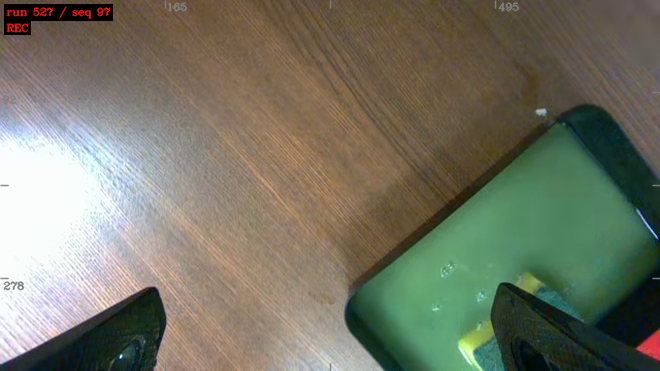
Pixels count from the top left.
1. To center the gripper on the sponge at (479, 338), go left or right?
right
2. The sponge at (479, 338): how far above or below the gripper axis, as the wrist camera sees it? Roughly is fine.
down by 18 cm
